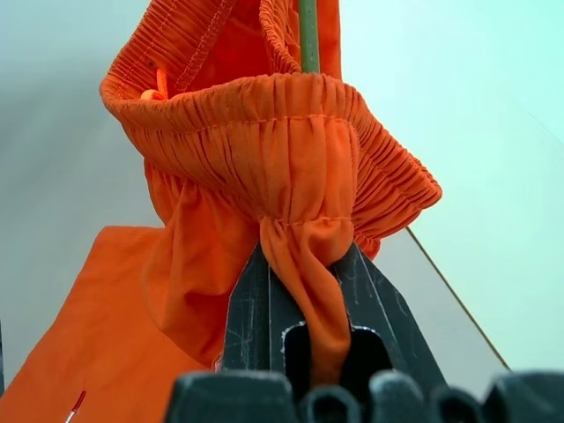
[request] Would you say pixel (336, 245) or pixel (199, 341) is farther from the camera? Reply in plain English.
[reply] Looks like pixel (199, 341).
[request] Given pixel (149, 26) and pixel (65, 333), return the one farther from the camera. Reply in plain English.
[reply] Farther: pixel (65, 333)
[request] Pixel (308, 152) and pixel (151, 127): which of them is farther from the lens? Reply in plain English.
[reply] Pixel (151, 127) is further.
